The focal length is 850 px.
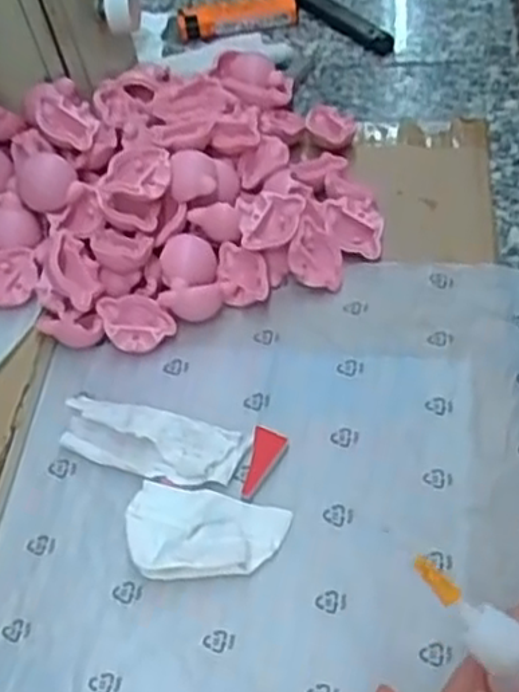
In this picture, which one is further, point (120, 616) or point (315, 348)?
point (315, 348)

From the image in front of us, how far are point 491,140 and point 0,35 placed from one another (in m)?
0.269

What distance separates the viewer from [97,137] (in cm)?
45.8

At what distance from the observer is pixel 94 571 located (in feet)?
1.141

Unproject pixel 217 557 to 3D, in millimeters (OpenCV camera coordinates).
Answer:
(-16, 83, 328)

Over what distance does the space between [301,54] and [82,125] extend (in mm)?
198

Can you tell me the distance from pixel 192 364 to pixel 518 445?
0.517ft

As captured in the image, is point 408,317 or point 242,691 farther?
point 408,317

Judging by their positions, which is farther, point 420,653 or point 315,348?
point 315,348

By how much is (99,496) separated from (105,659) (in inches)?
3.00

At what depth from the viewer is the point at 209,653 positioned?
12.50 inches

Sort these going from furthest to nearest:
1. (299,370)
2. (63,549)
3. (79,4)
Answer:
(79,4) → (299,370) → (63,549)

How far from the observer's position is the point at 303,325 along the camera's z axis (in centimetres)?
42.2

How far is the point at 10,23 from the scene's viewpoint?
1.478 ft

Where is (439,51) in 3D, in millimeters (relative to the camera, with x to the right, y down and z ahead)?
(119, -190, 583)

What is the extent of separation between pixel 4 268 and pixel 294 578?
213 millimetres

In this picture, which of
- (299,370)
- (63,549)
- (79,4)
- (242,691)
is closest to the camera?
(242,691)

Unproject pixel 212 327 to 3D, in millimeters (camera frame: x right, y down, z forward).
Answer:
(-22, -7, 429)

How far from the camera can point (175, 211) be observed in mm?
444

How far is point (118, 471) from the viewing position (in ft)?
1.240

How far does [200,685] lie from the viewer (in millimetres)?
309

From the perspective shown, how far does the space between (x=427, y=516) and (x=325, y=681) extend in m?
0.081

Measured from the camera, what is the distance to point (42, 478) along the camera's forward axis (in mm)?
385
